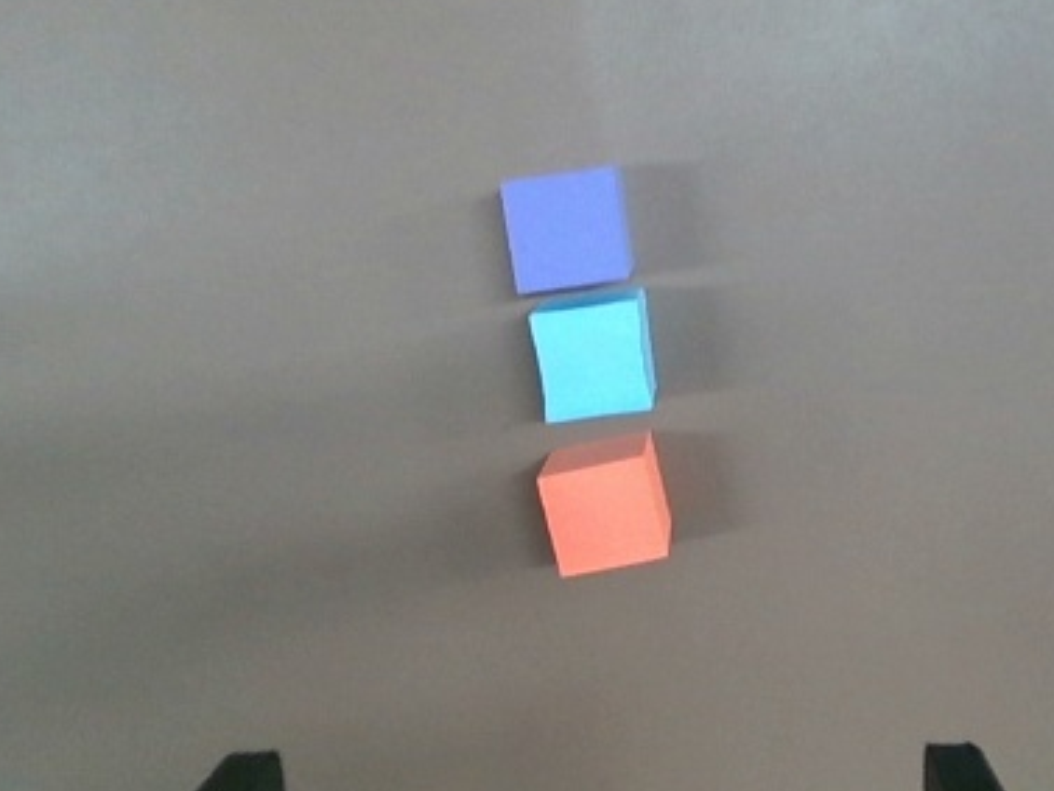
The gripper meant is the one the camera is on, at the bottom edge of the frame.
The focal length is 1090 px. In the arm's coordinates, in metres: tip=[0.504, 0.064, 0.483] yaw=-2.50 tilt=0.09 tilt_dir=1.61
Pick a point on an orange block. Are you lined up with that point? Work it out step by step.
Orange block: pixel (605, 504)
Spot straight below the gripper: (695, 313)
Offset right in the image ≈ -0.049 m
Offset up in the image ≈ -0.099 m
Image right, in the arm's axes = (cos(yaw), sin(yaw)) = (cos(-2.50), sin(-2.50)) = (-0.801, -0.598)
Image up, in the arm's axes = (-sin(yaw), cos(yaw)) = (0.598, -0.801)
Move = offset right × image right + offset up × image up = -0.049 × (-0.801, -0.598) + (-0.099) × (0.598, -0.801) = (-0.020, 0.109) m
Target = tip + move = (0.504, 0.064) + (-0.020, 0.109) = (0.484, 0.173) m
Distance to move = √((-0.020)² + 0.109²) = 0.111 m
Lined up (within 0.02 m)? 0.111 ≥ 0.02, so no
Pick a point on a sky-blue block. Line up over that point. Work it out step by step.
Sky-blue block: pixel (594, 339)
Spot straight below the gripper: (695, 313)
Offset right in the image ≈ -0.053 m
Offset up in the image ≈ -0.006 m
Image right, in the arm's axes = (cos(yaw), sin(yaw)) = (cos(-2.50), sin(-2.50)) = (-0.801, -0.598)
Image up, in the arm's axes = (-sin(yaw), cos(yaw)) = (0.598, -0.801)
Move = offset right × image right + offset up × image up = -0.053 × (-0.801, -0.598) + (-0.006) × (0.598, -0.801) = (0.039, 0.036) m
Target = tip + move = (0.504, 0.064) + (0.039, 0.036) = (0.543, 0.100) m
Distance to move = √(0.039² + 0.036²) = 0.053 m
Lined up before the move (within 0.02 m)? 0.053 ≥ 0.02, so no
